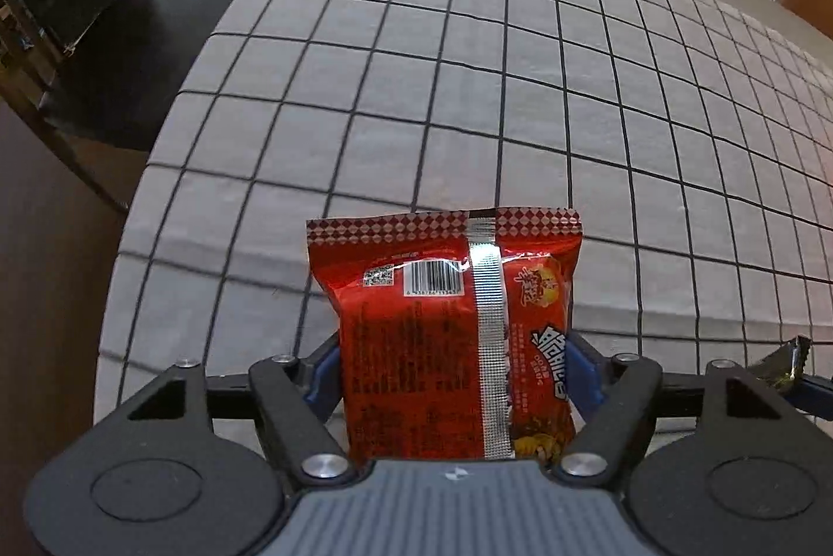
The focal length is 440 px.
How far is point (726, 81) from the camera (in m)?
0.29
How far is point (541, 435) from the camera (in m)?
0.12
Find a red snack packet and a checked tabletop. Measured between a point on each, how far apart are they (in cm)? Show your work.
Red snack packet: at (454, 339), depth ≈ 12.6 cm
Checked tabletop: at (519, 86), depth ≈ 24.0 cm
Offset across the image ≈ 11.9 cm
Depth offset = 24.0 - 12.6 = 11.4 cm
Distance = √(offset across the image² + depth offset²) = √(11.9² + 11.4²) = 16.5 cm
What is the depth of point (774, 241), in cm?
23.9
